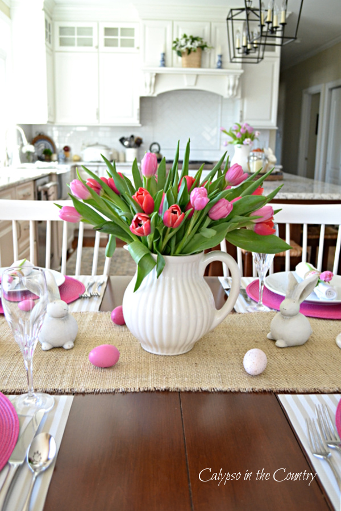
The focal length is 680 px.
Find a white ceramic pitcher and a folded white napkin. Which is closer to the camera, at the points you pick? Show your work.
White ceramic pitcher: at (177, 304), depth ≈ 116.5 cm
Folded white napkin: at (321, 285), depth ≈ 147.0 cm
Depths: 116.5 < 147.0
Closer to the camera: white ceramic pitcher
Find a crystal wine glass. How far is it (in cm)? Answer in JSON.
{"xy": [261, 272], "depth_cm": 145.5}
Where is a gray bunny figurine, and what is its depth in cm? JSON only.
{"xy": [57, 320], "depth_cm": 122.9}
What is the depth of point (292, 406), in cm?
108.5
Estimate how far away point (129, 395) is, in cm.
110.9
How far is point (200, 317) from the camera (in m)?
1.18
